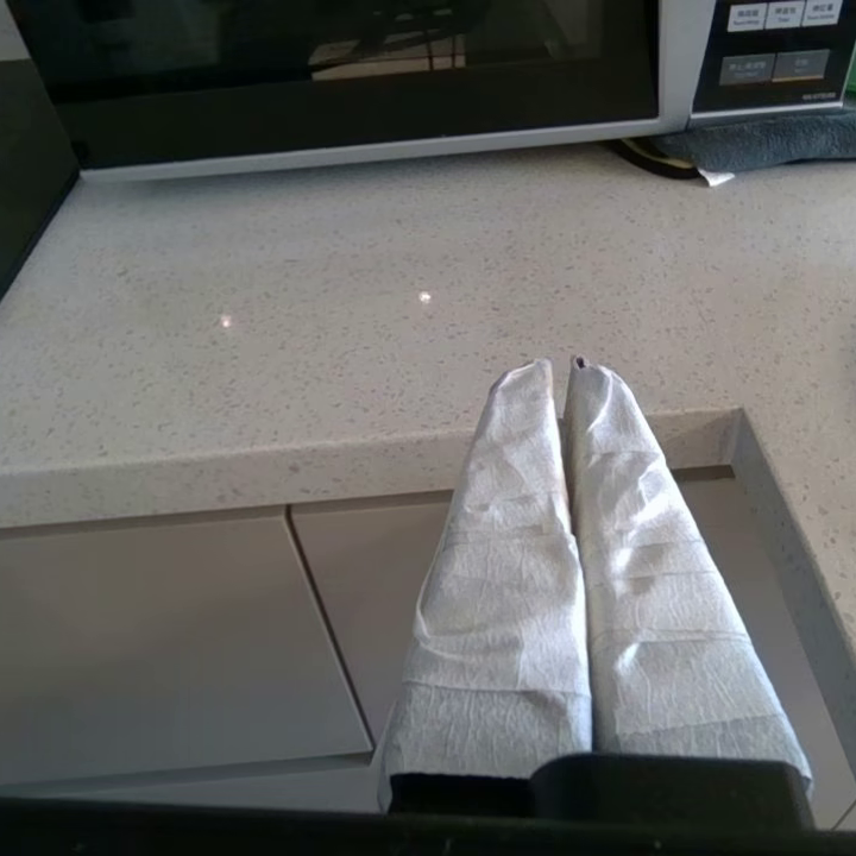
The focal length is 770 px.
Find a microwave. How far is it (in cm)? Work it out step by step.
Location: (200, 87)
Edges: (46, 89), (843, 89)
Size in pixels = 843 − 46 = 797 px
Physical size ≈ 48.1 cm
Distance = focal length × physical size / size in pixels = 770 × 48.1 / 797 = 46.5 cm
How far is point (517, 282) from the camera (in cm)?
42.5
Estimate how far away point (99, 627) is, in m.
0.448
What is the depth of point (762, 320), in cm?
39.1
